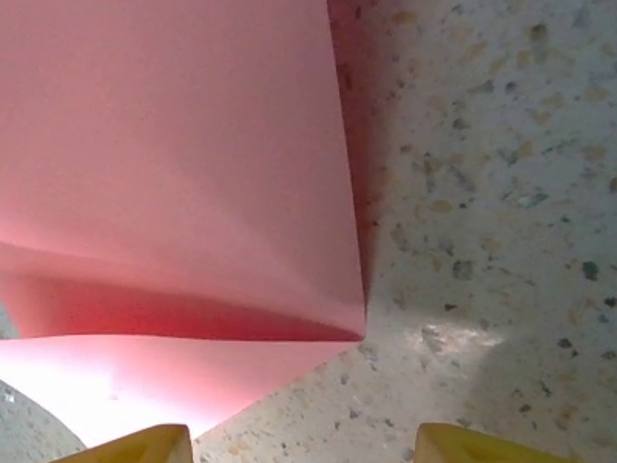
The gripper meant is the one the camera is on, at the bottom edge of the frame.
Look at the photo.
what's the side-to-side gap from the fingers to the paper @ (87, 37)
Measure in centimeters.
3.5 cm to the left
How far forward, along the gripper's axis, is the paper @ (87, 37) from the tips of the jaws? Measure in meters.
0.034 m
